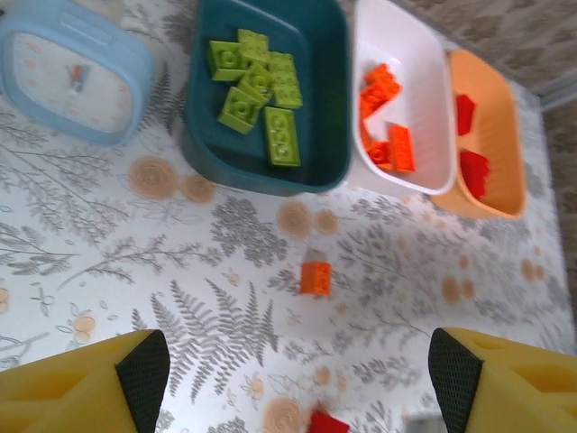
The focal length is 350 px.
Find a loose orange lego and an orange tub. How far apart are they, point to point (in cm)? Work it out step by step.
Loose orange lego: at (315, 278), depth ≈ 34.2 cm
Orange tub: at (500, 154), depth ≈ 55.3 cm
Offset in the image plane ≈ 34.7 cm
Depth offset = 55.3 − 34.2 = 21.1 cm
Total distance = √(offset in the image plane² + depth offset²) = √(34.7² + 21.1²) = 40.6 cm
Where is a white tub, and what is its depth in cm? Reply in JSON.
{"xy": [420, 81], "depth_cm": 49.7}
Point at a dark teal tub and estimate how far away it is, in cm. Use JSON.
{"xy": [320, 108], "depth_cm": 39.7}
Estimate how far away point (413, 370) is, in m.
0.418
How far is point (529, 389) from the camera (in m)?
0.060
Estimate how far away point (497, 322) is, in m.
0.522
